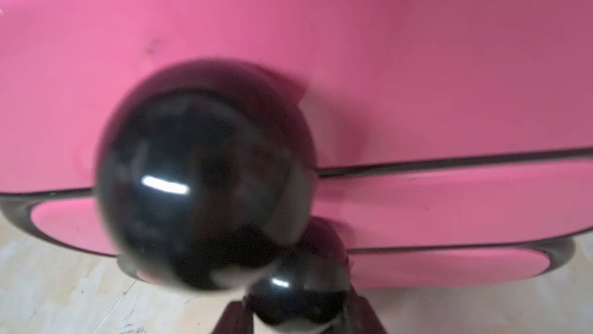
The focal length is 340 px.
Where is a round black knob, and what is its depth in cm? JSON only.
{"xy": [295, 299], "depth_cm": 8.6}
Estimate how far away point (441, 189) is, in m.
0.078
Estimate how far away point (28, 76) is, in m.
0.055
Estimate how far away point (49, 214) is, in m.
0.101
